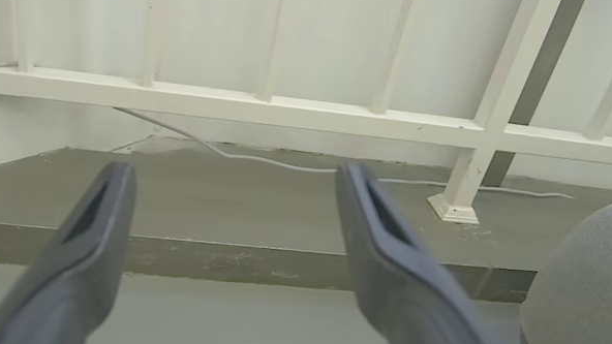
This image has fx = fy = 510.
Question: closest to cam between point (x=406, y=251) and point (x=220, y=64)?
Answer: point (x=406, y=251)

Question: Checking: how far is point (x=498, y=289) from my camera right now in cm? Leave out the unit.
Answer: 90.5

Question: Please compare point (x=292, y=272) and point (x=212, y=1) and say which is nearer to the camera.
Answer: point (x=292, y=272)

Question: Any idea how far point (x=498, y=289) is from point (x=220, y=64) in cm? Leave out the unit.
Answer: 64.4

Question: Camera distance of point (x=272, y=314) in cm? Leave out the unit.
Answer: 76.3

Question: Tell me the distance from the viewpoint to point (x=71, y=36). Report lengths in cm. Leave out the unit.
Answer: 80.3

